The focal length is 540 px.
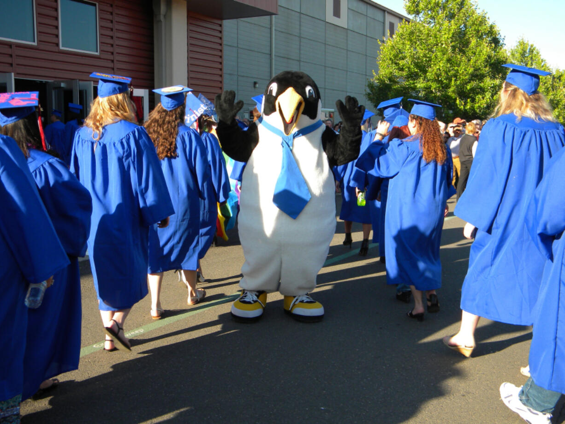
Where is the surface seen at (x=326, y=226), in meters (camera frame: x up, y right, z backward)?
(-0.12, 0.37, -4.54)

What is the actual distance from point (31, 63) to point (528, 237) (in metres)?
10.7

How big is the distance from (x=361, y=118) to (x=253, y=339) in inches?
77.5

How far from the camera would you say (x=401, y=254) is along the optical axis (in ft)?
15.8

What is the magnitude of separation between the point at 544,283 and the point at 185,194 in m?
3.07

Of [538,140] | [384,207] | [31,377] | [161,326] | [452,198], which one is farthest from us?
[452,198]

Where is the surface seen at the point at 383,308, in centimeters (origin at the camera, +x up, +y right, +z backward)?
(-91, 95, -506)

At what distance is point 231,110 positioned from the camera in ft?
14.5

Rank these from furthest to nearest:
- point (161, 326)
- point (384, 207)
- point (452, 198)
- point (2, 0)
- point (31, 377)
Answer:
point (452, 198) → point (2, 0) → point (384, 207) → point (161, 326) → point (31, 377)

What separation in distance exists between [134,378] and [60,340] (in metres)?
0.66

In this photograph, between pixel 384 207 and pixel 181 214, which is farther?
pixel 384 207

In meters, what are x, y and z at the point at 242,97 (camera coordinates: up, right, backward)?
(4.85, -1.70, -22.86)

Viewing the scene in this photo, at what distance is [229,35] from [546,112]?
782 inches

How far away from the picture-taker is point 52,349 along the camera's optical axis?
9.83 feet

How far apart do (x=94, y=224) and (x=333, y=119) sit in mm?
23725

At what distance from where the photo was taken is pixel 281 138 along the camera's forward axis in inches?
174

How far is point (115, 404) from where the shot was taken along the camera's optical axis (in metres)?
3.19

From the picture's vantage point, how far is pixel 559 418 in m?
3.02

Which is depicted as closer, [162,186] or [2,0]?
[162,186]

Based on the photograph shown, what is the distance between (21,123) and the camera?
2.81 m

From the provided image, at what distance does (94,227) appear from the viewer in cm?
362

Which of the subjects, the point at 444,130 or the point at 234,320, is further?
the point at 444,130

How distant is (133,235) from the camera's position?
12.2 ft
